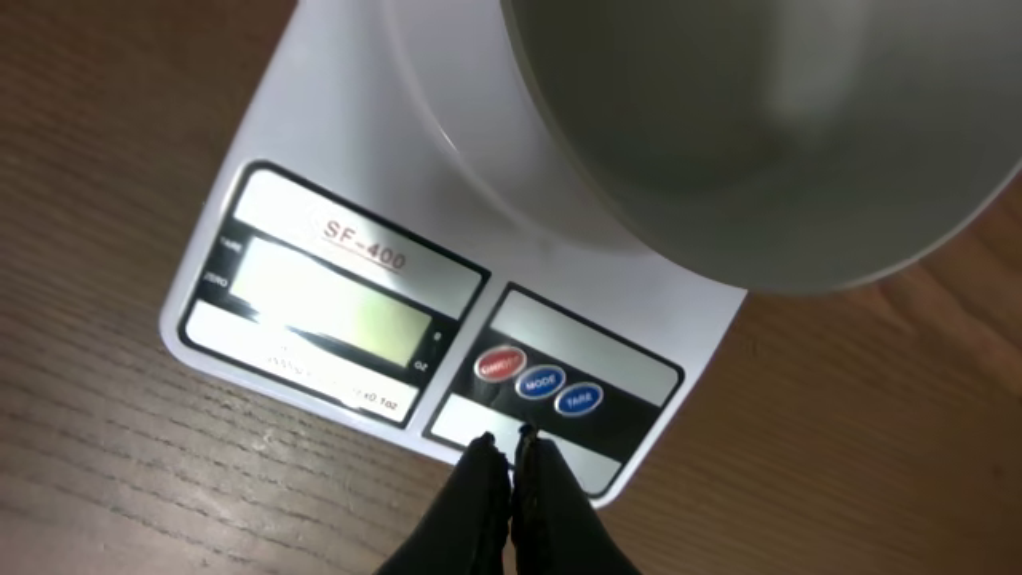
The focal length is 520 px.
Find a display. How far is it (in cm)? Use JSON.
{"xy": [328, 304], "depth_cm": 14.2}
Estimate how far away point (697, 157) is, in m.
0.134
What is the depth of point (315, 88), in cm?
12.6
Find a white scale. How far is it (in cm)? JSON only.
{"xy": [320, 130], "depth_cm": 12.9}
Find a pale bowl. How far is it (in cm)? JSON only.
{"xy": [751, 144], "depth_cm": 13.7}
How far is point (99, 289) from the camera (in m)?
0.144
